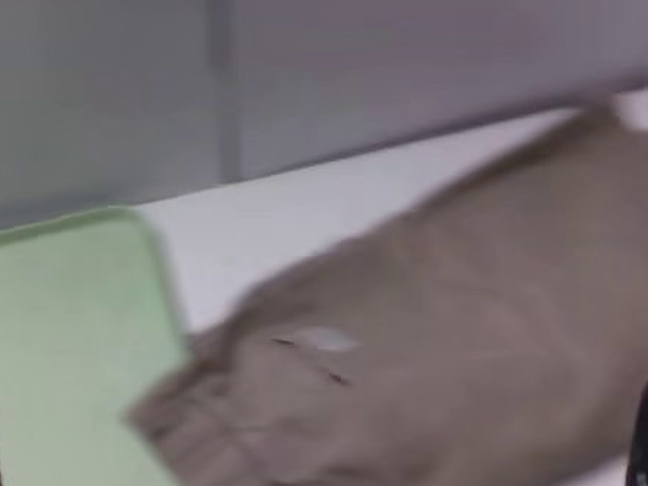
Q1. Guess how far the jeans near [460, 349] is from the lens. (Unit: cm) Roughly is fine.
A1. ~59 cm

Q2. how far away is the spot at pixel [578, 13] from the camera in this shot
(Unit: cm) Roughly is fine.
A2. ~72 cm

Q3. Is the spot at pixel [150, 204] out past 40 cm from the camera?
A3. yes

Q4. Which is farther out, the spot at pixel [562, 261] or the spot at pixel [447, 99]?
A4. the spot at pixel [447, 99]

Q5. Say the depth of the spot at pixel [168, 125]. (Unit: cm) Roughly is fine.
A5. ~67 cm

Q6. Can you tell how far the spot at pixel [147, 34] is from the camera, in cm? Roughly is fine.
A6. ~60 cm

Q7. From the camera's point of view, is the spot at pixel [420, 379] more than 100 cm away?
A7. no

